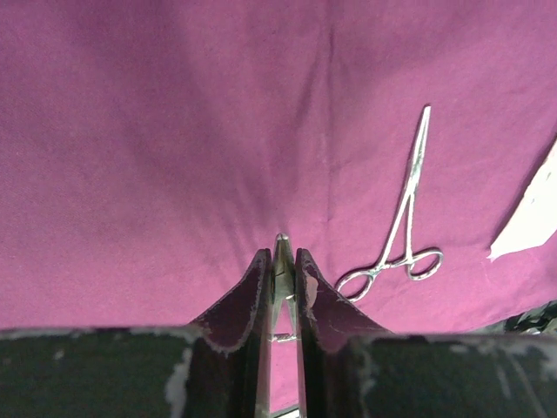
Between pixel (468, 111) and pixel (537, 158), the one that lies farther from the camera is pixel (537, 158).
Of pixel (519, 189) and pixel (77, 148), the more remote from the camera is pixel (519, 189).
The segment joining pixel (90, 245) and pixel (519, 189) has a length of 22 centimetres.
